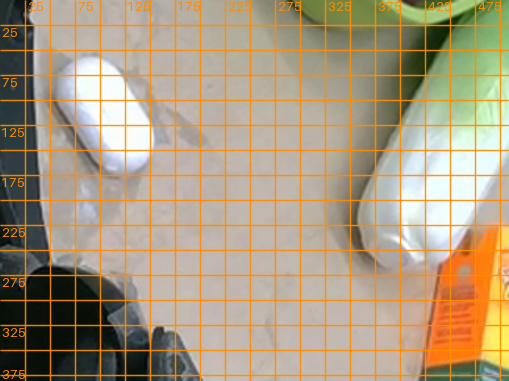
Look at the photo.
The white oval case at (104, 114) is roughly 4.1 centimetres across.
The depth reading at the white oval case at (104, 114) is 44.0 centimetres.
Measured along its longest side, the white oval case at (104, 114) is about 6.9 centimetres.
